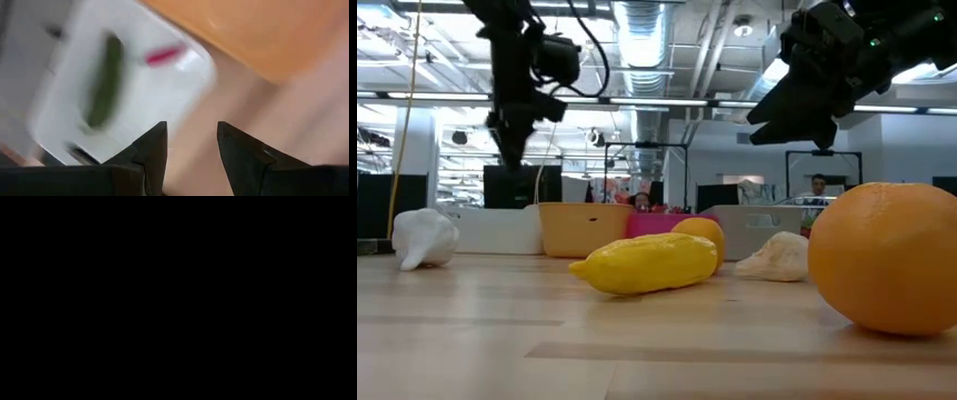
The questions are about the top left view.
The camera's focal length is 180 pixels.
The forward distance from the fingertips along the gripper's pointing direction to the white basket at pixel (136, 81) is 14.4 centimetres.
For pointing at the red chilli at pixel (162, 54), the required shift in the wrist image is up.
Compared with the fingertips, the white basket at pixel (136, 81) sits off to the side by 6.5 centimetres left.
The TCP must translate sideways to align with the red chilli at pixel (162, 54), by 2.8 centimetres left.
